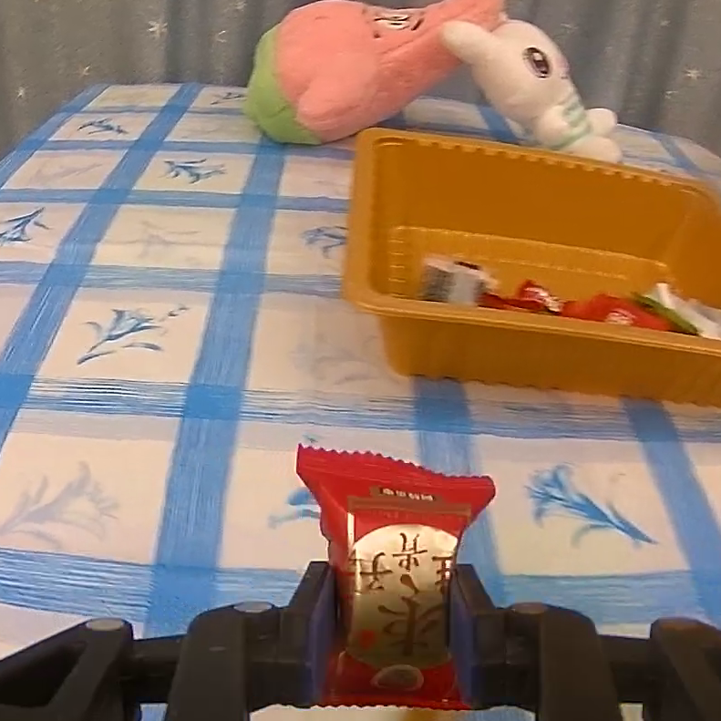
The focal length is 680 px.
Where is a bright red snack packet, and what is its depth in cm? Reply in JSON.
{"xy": [395, 520], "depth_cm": 14.8}
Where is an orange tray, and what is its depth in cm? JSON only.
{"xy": [582, 229], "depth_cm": 47.4}
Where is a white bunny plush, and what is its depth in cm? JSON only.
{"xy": [521, 72], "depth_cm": 51.0}
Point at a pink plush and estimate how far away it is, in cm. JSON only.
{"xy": [349, 64], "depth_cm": 50.5}
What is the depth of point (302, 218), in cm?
47.0
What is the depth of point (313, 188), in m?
0.513
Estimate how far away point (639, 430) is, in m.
0.355
